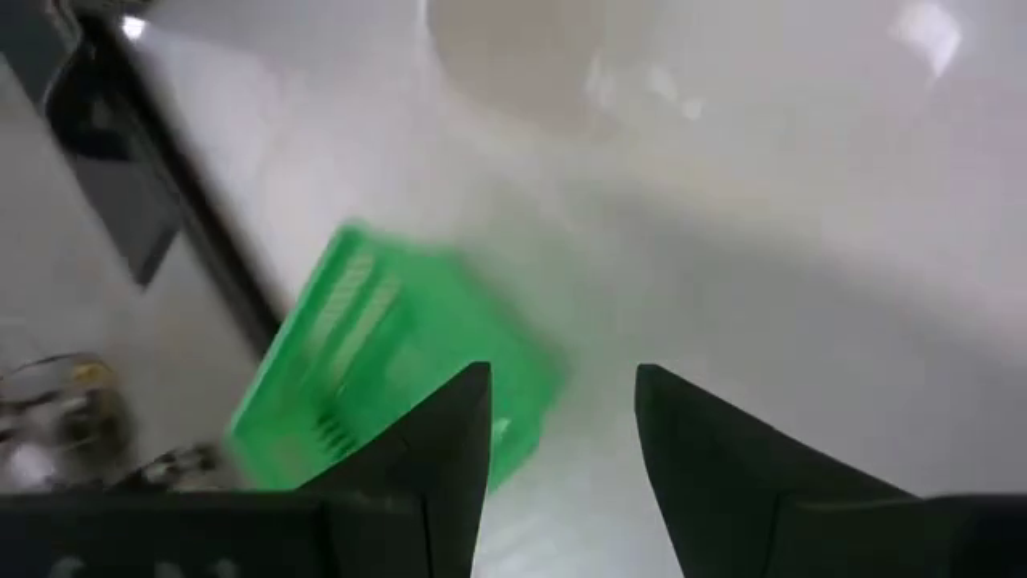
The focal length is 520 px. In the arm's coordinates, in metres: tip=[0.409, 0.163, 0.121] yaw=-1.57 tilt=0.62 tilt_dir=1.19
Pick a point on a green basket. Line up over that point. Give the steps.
Green basket: pixel (393, 320)
Spot straight below the gripper: (701, 311)
Gap right in the picture ≈ -0.154 m
Gap up in the picture ≈ -0.017 m
Picture right, in the arm's axes = (cos(yaw), sin(yaw)) = (cos(-1.57), sin(-1.57)) = (0.001, -1.000)
Picture up, in the arm's axes = (-sin(yaw), cos(yaw)) = (1.000, 0.001)
Move = gap right × picture right + gap up × picture up = -0.154 × (0.001, -1.000) + (-0.017) × (1.000, 0.001) = (-0.017, 0.154) m
Target = tip + move = (0.409, 0.163) + (-0.017, 0.154) = (0.392, 0.317) m
Distance to move = √((-0.017)² + 0.154²) = 0.155 m
Lined up before moving (within 0.02 m)? 0.155 ≥ 0.02, so no
